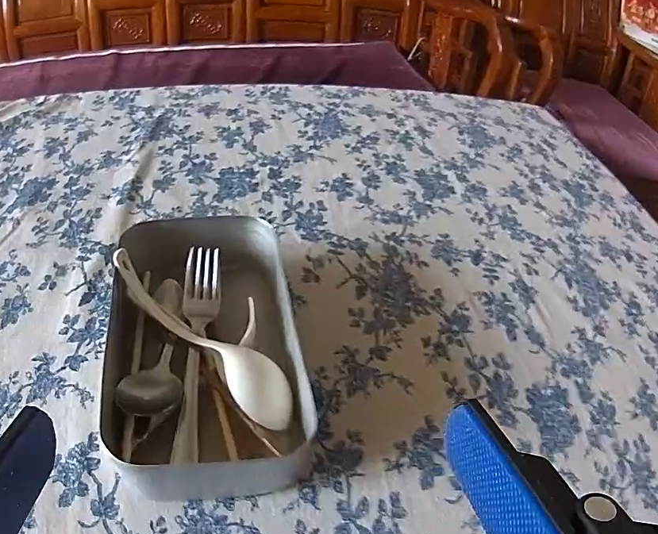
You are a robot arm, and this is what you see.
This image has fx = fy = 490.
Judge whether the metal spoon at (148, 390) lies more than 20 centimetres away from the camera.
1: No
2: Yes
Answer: 2
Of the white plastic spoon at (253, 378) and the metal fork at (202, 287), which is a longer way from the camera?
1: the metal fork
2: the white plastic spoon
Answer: 1
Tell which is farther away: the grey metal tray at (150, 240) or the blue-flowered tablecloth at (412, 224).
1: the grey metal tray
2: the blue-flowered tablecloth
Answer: 2
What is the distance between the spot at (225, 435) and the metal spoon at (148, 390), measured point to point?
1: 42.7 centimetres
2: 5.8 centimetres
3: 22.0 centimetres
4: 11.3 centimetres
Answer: 2
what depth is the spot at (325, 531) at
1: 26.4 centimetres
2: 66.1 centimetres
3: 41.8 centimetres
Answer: 1
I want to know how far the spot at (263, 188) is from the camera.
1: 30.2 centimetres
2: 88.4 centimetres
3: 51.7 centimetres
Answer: 3
